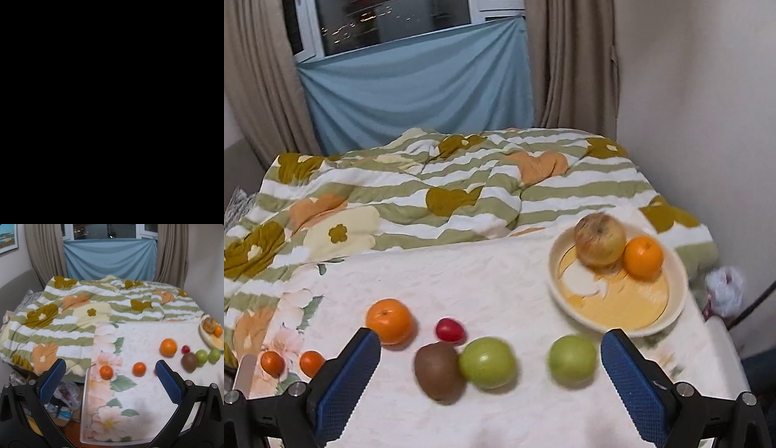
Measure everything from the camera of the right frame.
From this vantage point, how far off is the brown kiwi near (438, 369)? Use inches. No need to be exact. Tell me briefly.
The brown kiwi near (438, 369) sits 9 in from the camera.
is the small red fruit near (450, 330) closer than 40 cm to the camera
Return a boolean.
true
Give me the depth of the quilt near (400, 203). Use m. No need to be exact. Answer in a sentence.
Seen from the camera, the quilt near (400, 203) lies at a depth of 0.81 m.
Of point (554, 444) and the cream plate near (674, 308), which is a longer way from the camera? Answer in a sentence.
Comparing point (554, 444) with the cream plate near (674, 308), the object at greater depth is the cream plate near (674, 308).
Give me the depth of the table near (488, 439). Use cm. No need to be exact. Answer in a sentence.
Seen from the camera, the table near (488, 439) lies at a depth of 20 cm.
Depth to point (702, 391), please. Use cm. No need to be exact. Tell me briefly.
Point (702, 391) appears at a camera distance of 20 cm.
